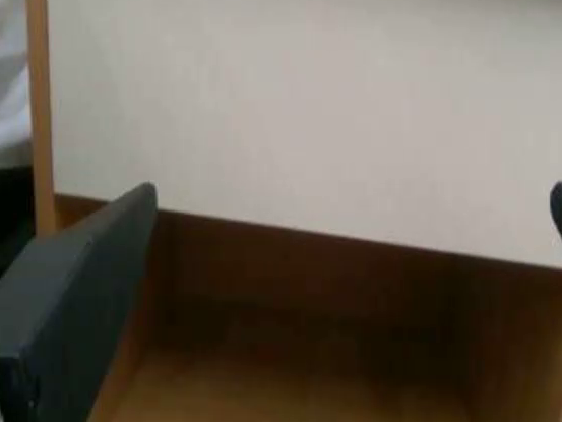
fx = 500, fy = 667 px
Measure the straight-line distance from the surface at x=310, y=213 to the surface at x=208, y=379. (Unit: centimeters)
Straight line: 30.3 centimeters.

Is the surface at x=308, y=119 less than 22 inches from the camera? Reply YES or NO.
YES

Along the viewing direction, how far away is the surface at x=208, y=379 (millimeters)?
I'd say 559 millimeters.

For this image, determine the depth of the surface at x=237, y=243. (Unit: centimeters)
Roughly 66.4 centimeters.

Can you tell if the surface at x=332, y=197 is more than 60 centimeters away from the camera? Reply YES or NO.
NO

